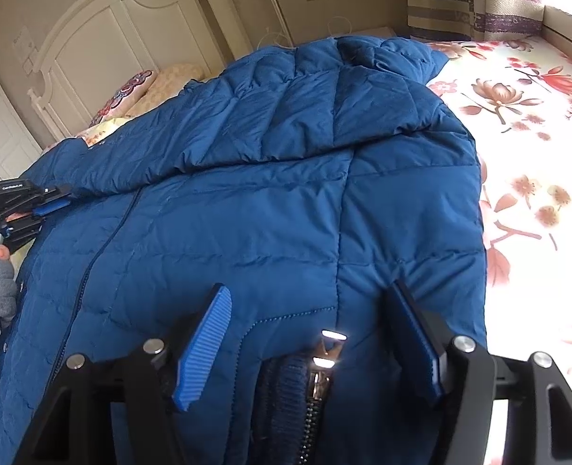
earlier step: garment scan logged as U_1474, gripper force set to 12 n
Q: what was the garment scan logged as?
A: U_1474
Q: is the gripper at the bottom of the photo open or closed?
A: open
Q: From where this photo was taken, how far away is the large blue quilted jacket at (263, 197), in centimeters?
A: 16.0
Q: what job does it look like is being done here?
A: it looks like a jacket is being folded on a bed.
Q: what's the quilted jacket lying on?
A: a bed with a floral sheet
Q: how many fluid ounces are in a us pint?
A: there are 16 us fluid ounces in a us pint.
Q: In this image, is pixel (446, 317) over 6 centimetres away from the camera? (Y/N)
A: Y.
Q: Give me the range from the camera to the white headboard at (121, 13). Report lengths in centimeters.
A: 83.2
